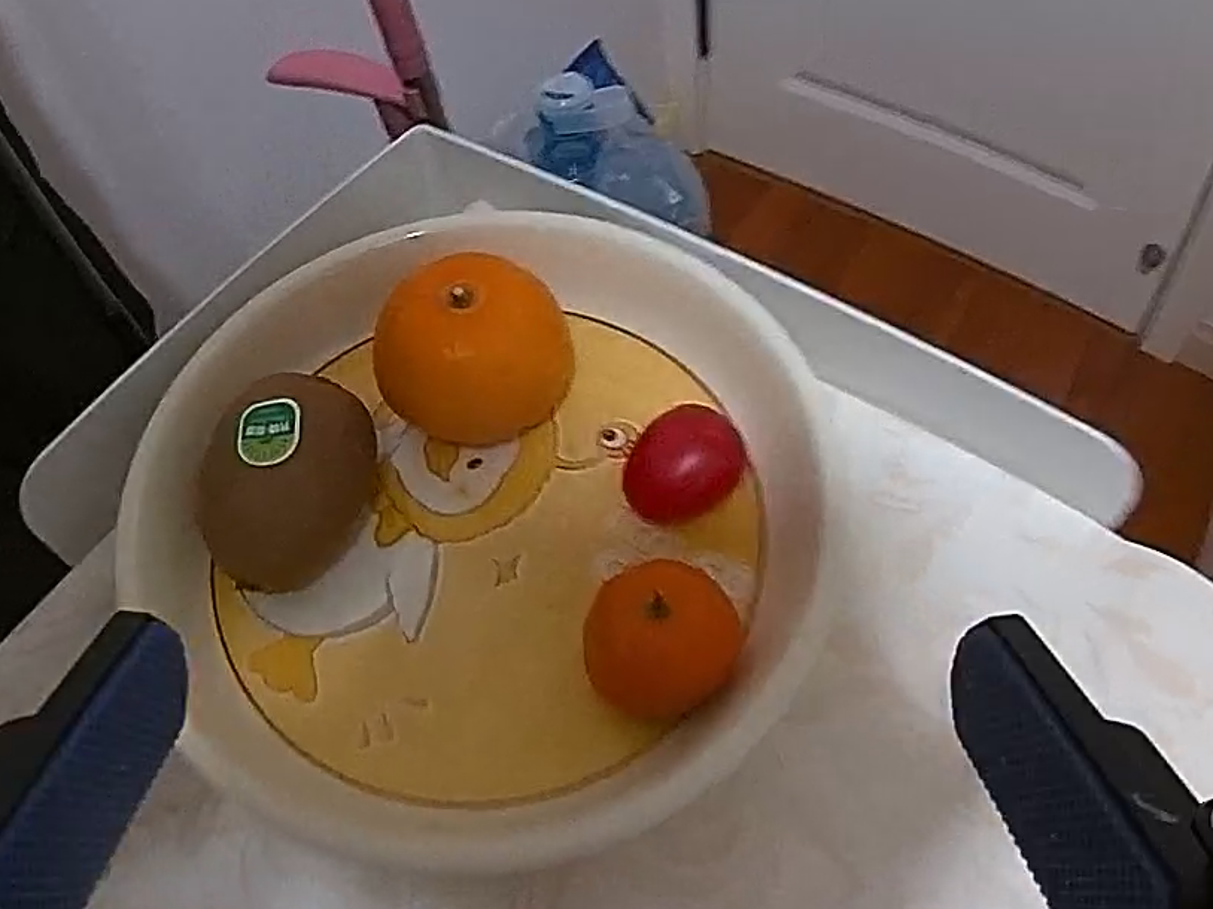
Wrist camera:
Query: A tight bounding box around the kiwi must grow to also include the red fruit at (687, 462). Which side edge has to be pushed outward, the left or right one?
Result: right
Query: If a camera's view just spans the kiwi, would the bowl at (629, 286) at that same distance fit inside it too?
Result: no
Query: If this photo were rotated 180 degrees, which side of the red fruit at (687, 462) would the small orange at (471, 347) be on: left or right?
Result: right
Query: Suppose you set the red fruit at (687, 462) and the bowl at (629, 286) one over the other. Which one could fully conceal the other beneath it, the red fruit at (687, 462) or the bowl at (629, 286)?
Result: the bowl
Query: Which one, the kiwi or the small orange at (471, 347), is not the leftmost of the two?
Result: the small orange
